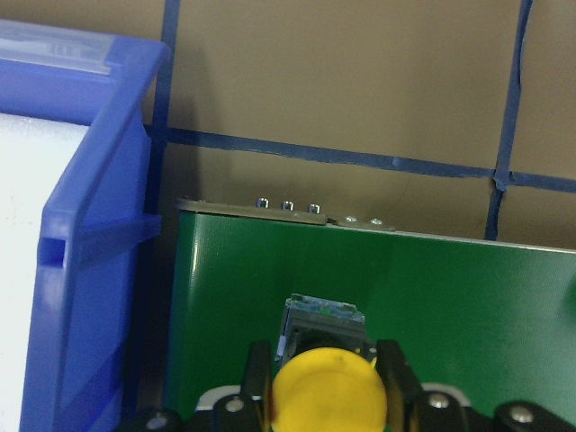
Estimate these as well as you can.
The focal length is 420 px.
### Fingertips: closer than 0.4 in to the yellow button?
no

